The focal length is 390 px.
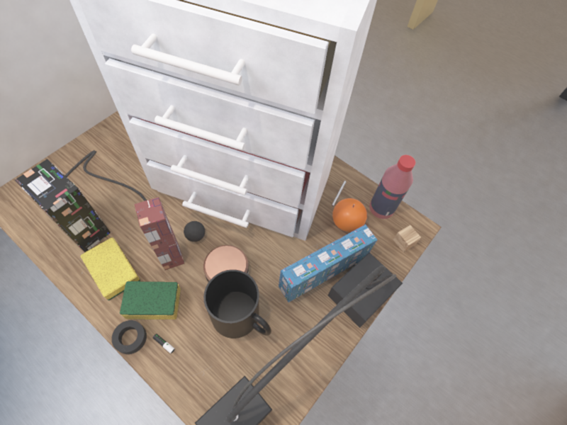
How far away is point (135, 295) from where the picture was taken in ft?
2.270

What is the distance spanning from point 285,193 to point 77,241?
0.404 metres

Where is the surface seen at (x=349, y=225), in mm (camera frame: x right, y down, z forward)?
(134, 26, 776)

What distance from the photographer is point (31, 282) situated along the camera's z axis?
55.16 inches

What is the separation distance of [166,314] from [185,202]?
0.697 feet

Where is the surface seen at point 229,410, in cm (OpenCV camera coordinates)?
(-8.1, 30.2, 58.7)

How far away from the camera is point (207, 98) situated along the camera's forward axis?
525 mm

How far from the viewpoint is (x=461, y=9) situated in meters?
2.414

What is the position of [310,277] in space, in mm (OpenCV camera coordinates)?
(48, 114, 675)

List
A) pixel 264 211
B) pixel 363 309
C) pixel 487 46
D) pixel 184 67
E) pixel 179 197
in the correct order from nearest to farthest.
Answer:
1. pixel 184 67
2. pixel 363 309
3. pixel 264 211
4. pixel 179 197
5. pixel 487 46

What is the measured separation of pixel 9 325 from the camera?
52.11 inches

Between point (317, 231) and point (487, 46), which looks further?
point (487, 46)

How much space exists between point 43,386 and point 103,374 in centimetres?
18.2

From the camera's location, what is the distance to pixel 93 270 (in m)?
0.719

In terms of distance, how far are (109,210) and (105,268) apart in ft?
0.476

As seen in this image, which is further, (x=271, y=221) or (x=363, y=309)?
(x=271, y=221)

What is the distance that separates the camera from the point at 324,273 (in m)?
0.707

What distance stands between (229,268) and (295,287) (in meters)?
0.137

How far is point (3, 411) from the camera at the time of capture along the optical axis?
1.197 m

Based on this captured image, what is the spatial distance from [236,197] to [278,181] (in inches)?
4.91

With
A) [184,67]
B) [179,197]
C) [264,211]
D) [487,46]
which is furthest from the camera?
[487,46]

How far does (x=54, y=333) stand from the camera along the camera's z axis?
1318 mm

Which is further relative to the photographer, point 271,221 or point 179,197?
point 179,197
